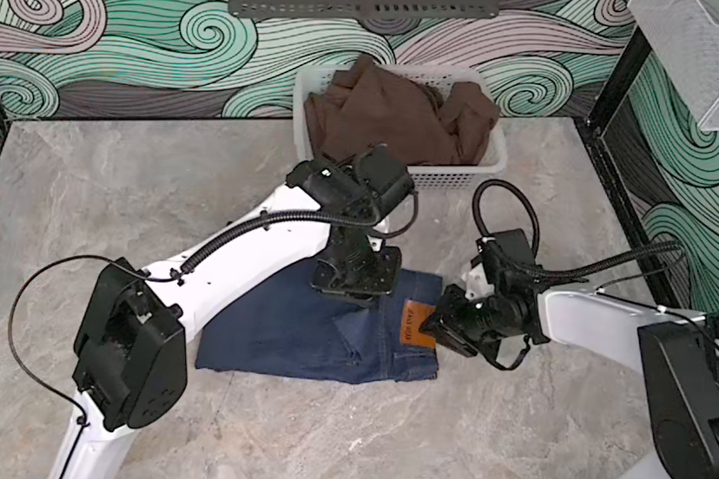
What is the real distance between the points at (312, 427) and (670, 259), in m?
0.690
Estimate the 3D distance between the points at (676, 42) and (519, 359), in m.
0.577
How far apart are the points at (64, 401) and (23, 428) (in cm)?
39.1
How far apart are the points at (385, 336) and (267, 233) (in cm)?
43.7
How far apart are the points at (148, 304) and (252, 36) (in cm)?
71.1
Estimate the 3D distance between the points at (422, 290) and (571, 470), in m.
0.304
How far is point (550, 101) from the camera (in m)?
1.273
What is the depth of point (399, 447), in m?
0.846
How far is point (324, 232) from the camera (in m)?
0.604
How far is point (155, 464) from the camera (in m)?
0.831
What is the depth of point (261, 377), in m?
0.907
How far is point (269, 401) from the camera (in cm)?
88.9
